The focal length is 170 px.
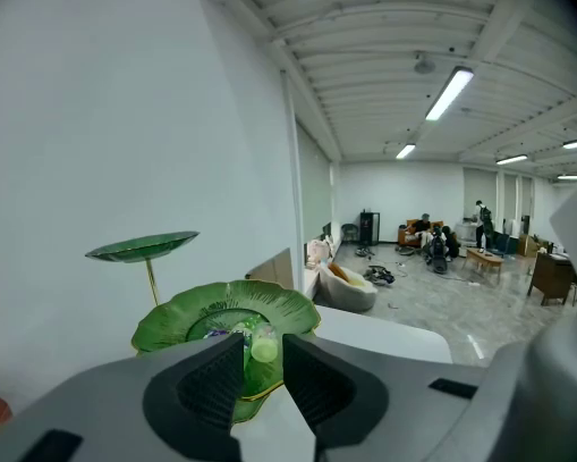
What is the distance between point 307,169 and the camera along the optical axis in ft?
8.608

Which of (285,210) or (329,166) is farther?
(329,166)

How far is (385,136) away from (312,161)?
2.121m

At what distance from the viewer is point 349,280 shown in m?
2.255

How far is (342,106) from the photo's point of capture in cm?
247.1

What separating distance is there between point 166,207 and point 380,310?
8.071 ft

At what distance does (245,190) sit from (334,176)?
172.91 inches

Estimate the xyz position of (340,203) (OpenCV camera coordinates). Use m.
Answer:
(1.600, -0.844, 5.235)

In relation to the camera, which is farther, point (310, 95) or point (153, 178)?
point (310, 95)

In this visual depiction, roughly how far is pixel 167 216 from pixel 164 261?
149 mm

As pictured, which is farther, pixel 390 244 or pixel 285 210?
pixel 390 244

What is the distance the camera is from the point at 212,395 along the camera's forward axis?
0.051 m

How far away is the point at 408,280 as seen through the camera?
2.692 metres

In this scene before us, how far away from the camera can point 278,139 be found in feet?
4.212

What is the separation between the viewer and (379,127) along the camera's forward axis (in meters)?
3.129

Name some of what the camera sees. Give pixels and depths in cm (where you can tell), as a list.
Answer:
- bowl [184,313]: 18.3 cm
- small pale green bottle [264,346]

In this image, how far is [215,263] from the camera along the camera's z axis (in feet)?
2.189

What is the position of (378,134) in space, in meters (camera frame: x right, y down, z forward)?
(2.002, -2.145, 3.437)
